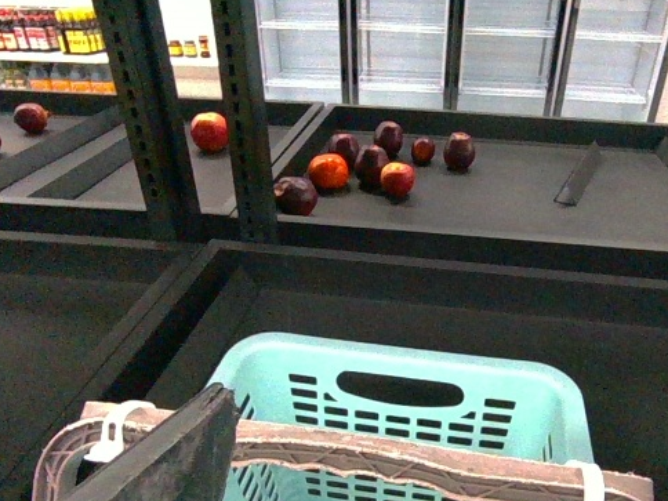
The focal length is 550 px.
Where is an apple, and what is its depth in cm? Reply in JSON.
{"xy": [398, 174], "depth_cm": 117.5}
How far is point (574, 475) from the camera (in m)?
0.22
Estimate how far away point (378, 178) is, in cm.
122.2
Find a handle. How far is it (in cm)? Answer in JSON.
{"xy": [465, 476], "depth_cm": 22.2}
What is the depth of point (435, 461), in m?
0.22
